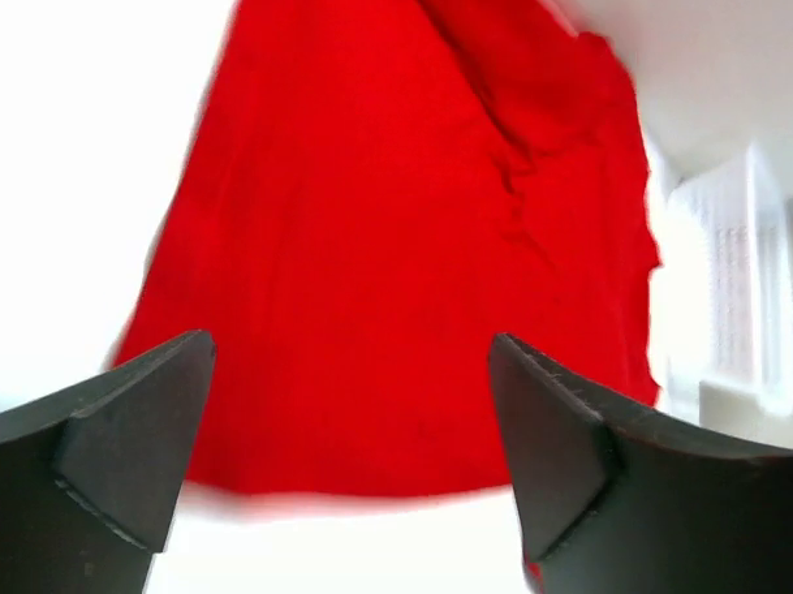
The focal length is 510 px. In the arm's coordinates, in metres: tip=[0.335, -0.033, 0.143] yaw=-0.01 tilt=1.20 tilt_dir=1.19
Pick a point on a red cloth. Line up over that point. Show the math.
Red cloth: pixel (412, 184)
Spot straight below the gripper: (170, 353)
Error right in the image ≈ 0.160 m
Error up in the image ≈ 0.123 m
Image right, in the arm's axes = (cos(yaw), sin(yaw)) = (cos(-0.01), sin(-0.01)) = (1.000, -0.010)
Image up, in the arm's axes = (-sin(yaw), cos(yaw)) = (0.010, 1.000)
Move = error right * image right + error up * image up = 0.160 * (1.000, -0.010) + 0.123 * (0.010, 1.000) = (0.161, 0.121) m
Target = tip + move = (0.335, -0.033) + (0.161, 0.121) = (0.496, 0.088) m
Length of the move = sqrt(0.161^2 + 0.121^2) = 0.201 m
Lined up to begin with (within 0.02 m)? 0.201 >= 0.02, so no
